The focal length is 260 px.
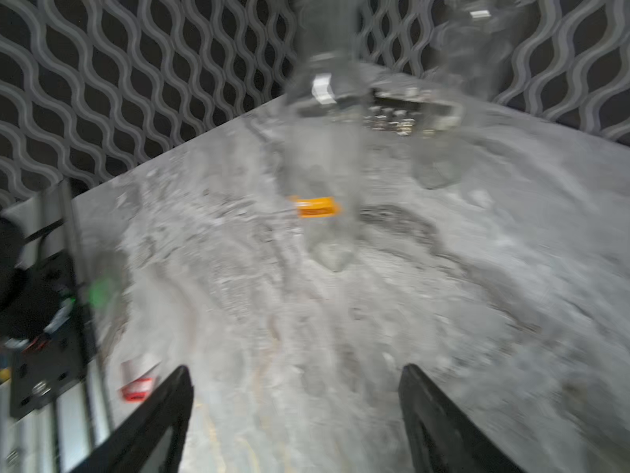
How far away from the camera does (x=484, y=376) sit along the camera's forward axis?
248 mm

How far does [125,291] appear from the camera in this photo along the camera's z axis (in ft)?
1.062

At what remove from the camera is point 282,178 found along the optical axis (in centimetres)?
43.0

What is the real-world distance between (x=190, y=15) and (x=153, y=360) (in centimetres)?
55.0

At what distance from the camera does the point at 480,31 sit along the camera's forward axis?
25.2cm

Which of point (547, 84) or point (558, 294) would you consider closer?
point (558, 294)

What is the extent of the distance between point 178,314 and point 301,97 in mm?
260

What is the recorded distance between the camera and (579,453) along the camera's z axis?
21.5 centimetres

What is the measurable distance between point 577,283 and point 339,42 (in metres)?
0.328

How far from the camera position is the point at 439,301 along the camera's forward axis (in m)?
0.292

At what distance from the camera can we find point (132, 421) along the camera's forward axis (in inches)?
2.64

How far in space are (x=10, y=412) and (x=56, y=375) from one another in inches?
1.71

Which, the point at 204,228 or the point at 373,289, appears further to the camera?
the point at 204,228

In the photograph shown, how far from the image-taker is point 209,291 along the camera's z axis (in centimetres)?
31.7

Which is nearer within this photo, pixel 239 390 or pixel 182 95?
pixel 239 390

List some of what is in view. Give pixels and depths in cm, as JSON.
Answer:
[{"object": "orange-labelled bottle", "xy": [321, 143], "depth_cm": 19.7}]

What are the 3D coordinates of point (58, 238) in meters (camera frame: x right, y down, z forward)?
(-0.398, 0.003, 0.383)

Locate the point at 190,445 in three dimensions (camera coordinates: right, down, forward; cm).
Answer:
(-11.0, 17.1, 22.8)
